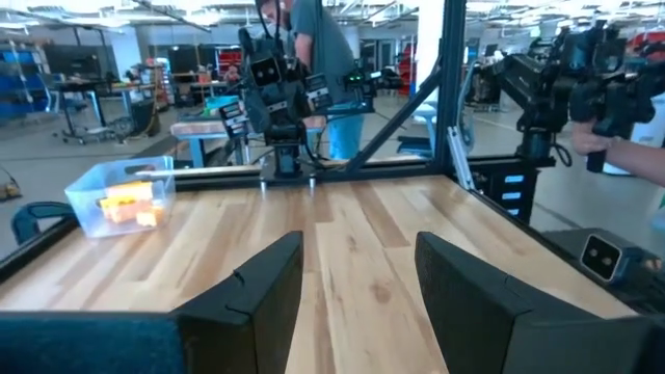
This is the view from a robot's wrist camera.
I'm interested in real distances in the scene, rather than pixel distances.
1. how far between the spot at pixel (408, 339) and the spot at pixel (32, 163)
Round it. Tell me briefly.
It's about 5.1 m.
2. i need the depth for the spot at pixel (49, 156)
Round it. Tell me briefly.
About 4.2 m.
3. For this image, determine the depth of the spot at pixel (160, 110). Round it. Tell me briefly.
Somewhere near 4.3 m.
